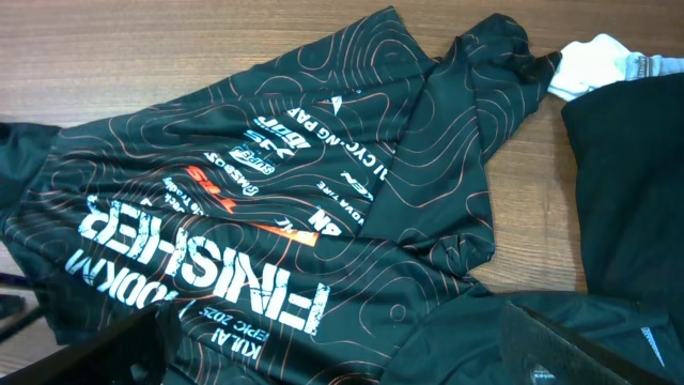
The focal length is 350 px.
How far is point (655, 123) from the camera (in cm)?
32.3
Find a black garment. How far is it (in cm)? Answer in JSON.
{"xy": [271, 202], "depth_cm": 36.3}
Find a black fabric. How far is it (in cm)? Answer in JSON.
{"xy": [623, 119], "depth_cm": 33.0}
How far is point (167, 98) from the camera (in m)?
0.422
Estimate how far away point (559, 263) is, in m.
0.320
